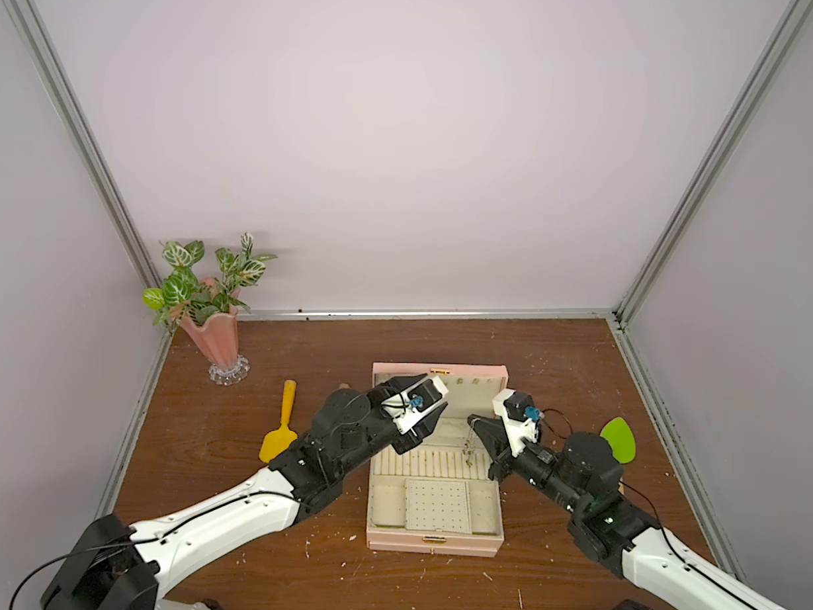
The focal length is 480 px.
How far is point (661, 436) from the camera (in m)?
1.032
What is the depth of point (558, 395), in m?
1.081
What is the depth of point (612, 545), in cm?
57.3
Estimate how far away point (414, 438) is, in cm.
66.1
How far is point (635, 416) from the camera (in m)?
1.047
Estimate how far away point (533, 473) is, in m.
0.668
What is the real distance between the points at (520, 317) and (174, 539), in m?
1.003
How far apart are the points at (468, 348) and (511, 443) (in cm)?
55.0
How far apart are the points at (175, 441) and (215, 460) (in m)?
0.098
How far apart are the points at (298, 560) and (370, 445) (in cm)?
34.8
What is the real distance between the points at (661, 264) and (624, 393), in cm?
30.9
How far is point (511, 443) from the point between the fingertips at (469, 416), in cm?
10.4
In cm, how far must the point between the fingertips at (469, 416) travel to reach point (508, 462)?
10.8
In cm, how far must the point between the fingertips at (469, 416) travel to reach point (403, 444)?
13.7
